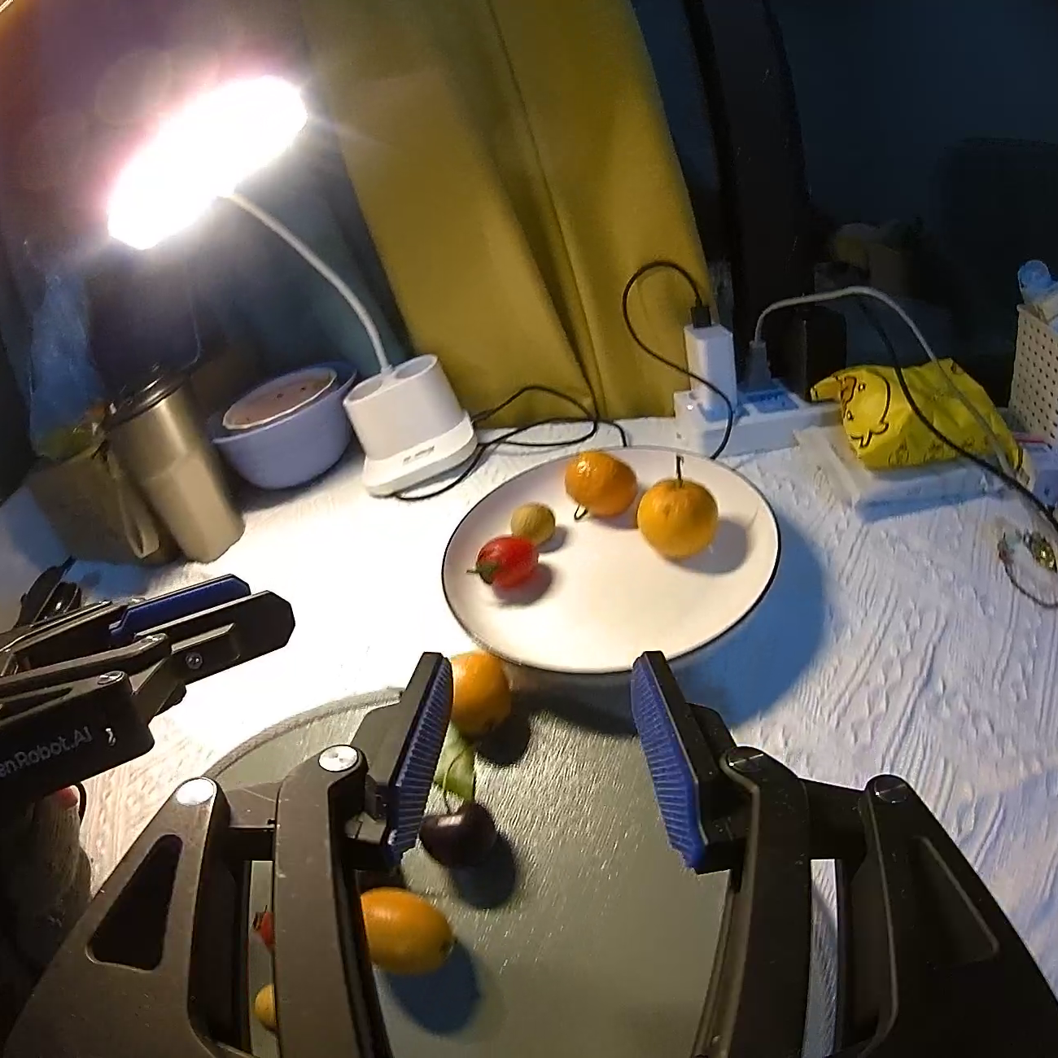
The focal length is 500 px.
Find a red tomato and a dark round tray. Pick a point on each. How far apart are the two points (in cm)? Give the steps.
Red tomato: at (506, 560), depth ≈ 25.9 cm
Dark round tray: at (598, 855), depth ≈ 15.5 cm
Gap across the image ≈ 11.1 cm
Depth gap = 25.9 − 15.5 = 10.4 cm
Total distance = √(gap across the image² + depth gap²) = √(11.1² + 10.4²) = 15.2 cm
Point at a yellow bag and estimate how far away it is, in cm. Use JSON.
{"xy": [898, 437], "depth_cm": 23.9}
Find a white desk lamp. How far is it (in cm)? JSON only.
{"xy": [411, 448], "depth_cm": 42.1}
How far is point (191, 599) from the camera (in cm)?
15.3
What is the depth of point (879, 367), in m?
0.27
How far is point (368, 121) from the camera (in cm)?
26.2
